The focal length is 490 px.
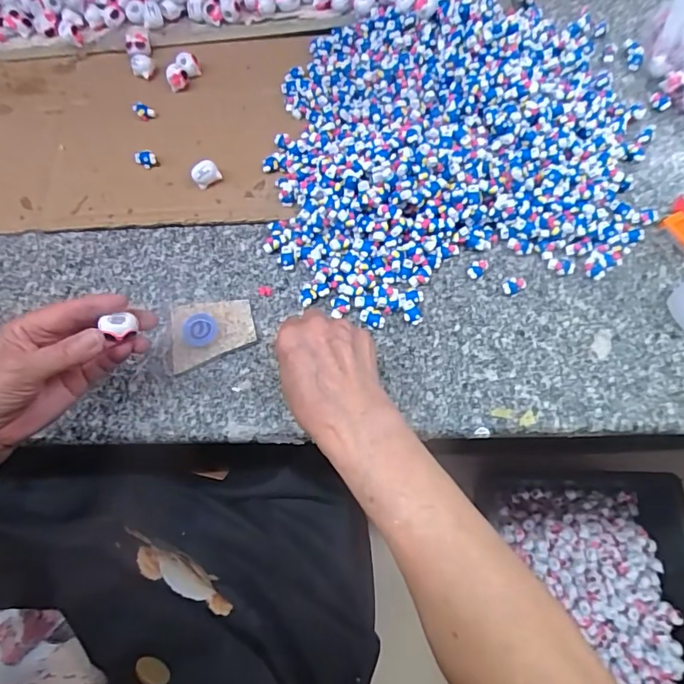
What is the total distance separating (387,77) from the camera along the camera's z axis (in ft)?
1.707

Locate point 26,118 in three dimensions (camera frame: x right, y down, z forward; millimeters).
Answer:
(-359, -254, 560)

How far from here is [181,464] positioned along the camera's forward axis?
0.518 meters

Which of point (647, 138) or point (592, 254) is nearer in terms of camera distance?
point (592, 254)

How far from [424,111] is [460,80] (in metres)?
0.043

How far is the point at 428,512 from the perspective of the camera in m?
0.271

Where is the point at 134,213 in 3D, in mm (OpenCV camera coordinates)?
(-209, -129, 494)

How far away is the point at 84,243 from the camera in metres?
0.492

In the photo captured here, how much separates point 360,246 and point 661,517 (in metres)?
0.882

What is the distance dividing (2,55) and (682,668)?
1.410 metres

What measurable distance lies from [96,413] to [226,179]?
264 millimetres

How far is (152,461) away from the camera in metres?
0.517

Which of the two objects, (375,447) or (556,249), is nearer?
(375,447)

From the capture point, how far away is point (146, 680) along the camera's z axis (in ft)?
0.664

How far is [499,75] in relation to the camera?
470mm

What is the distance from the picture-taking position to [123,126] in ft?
1.783

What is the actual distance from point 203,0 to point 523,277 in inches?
19.21

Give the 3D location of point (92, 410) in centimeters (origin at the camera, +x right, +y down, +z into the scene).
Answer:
(-21.4, 5.9, 42.2)

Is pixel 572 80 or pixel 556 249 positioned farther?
pixel 572 80

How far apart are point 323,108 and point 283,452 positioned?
36.5 cm

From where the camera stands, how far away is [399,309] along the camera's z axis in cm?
44.3

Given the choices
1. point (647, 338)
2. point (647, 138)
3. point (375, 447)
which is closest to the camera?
point (375, 447)

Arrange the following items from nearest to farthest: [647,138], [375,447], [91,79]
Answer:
[375,447] < [647,138] < [91,79]
